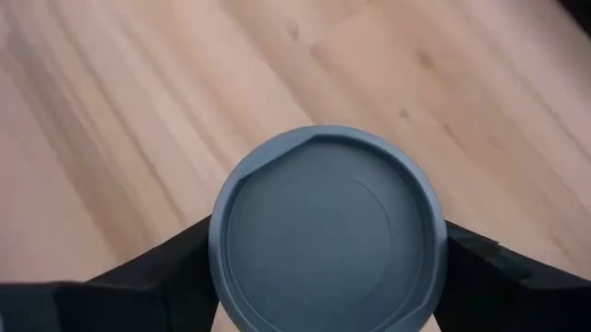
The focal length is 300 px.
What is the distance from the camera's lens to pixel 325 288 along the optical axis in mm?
87

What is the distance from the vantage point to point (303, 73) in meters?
0.171

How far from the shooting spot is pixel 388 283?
0.285 feet

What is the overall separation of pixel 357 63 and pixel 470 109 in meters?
0.066

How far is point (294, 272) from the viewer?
3.42 inches

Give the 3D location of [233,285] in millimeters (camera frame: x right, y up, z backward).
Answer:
(-17, -33, -83)

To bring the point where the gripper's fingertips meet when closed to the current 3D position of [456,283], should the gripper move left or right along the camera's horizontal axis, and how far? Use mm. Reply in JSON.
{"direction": "right", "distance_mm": 31}

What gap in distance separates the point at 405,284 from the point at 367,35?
0.137m

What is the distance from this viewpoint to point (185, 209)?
17.4 cm

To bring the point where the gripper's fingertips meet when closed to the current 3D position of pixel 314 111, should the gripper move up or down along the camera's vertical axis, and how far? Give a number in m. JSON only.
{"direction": "up", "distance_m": 0.051}

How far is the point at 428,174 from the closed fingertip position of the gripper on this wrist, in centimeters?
8.4

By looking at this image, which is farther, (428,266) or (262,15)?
(262,15)

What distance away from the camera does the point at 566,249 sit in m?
0.153

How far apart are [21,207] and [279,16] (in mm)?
198

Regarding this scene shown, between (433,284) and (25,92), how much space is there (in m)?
0.247

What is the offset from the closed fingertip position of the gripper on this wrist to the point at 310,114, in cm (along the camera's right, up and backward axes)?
(0.0, 4.9, -6.0)

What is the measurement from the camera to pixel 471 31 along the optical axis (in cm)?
16.3

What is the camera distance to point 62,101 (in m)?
0.184

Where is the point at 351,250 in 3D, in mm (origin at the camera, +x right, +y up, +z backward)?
(17, -24, -88)

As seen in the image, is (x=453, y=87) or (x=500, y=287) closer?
(x=500, y=287)

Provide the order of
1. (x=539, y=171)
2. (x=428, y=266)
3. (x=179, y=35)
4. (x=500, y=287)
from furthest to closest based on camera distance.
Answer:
(x=179, y=35) → (x=539, y=171) → (x=428, y=266) → (x=500, y=287)

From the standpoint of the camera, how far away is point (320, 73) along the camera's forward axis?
0.170m

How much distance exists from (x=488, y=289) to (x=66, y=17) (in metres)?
0.253

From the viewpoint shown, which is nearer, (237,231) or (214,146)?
(237,231)

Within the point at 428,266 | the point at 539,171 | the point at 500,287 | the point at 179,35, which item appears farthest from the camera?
the point at 179,35

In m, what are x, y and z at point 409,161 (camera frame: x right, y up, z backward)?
(0.033, 0.002, -0.084)

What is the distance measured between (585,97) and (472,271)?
15.4cm
